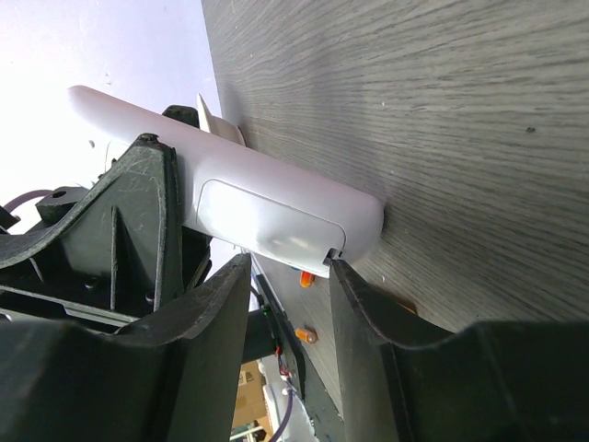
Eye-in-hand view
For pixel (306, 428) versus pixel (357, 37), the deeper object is pixel (306, 428).
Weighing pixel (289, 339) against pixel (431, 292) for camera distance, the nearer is pixel (431, 292).
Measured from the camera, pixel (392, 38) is 4.8 inches away.
